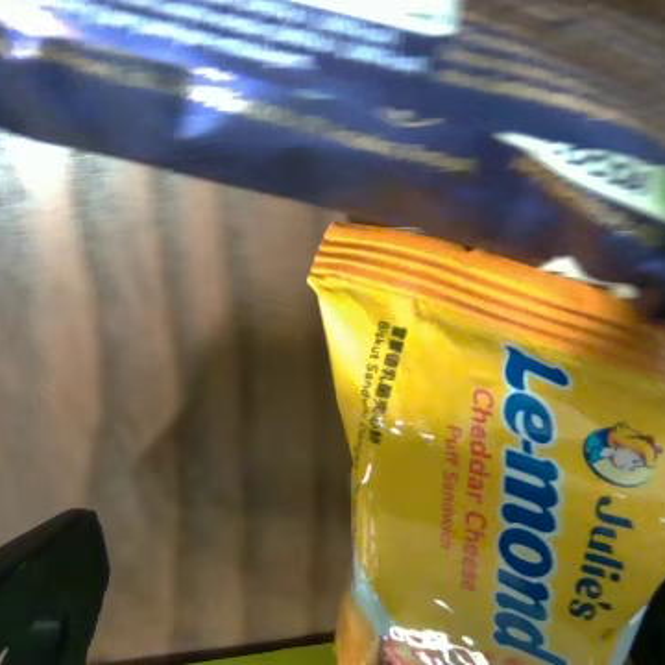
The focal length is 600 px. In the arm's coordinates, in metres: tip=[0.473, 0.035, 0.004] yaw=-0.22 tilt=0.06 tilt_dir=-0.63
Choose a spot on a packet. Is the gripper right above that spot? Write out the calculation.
Packet: pixel (566, 442)
Spot straight below the gripper: (350, 546)
Error right in the image ≈ 0.022 m
Error up in the image ≈ 0.033 m
Image right, in the arm's axes = (cos(yaw), sin(yaw)) = (cos(-0.22), sin(-0.22)) = (0.976, -0.218)
Image up, in the arm's axes = (-sin(yaw), cos(yaw)) = (0.218, 0.976)
Move = error right × image right + error up × image up = 0.022 × (0.976, -0.218) + 0.033 × (0.218, 0.976) = (0.029, 0.027) m
New position = tip + move = (0.473, 0.035) + (0.029, 0.027) = (0.502, 0.062) m
Length of the move = √(0.029² + 0.027²) = 0.040 m
Lined up (within 0.02 m)? 0.040 ≥ 0.02, so no
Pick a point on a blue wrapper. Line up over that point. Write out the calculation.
Blue wrapper: pixel (529, 128)
Spot straight below the gripper: (350, 546)
Error right in the image ≈ 0.015 m
Error up in the image ≈ 0.065 m
Image right, in the arm's axes = (cos(yaw), sin(yaw)) = (cos(-0.22), sin(-0.22)) = (0.976, -0.218)
Image up, in the arm's axes = (-sin(yaw), cos(yaw)) = (0.218, 0.976)
Move = error right × image right + error up × image up = 0.015 × (0.976, -0.218) + 0.065 × (0.218, 0.976) = (0.029, 0.060) m
New position = tip + move = (0.473, 0.035) + (0.029, 0.060) = (0.502, 0.095) m
Length of the move = √(0.029² + 0.060²) = 0.067 m
Lined up already (within 0.02 m)? 0.067 ≥ 0.02, so no
